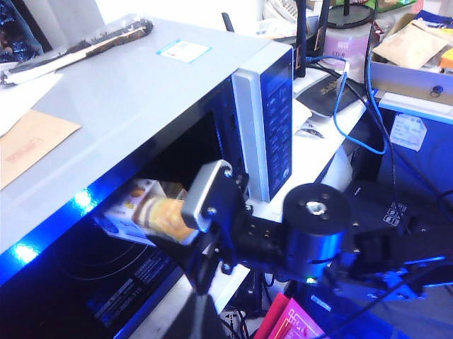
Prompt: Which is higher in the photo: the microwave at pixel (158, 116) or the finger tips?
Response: the microwave at pixel (158, 116)

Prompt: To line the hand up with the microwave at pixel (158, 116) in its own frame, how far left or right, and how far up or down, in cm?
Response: left by 7.0, down by 3.3

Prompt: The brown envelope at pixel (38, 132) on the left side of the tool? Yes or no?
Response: yes

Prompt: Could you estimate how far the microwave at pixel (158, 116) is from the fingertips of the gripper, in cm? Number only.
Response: 26.6

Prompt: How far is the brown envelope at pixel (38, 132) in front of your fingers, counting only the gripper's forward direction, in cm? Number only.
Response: 24.3

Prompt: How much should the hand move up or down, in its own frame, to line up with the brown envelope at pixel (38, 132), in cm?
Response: down by 4.8

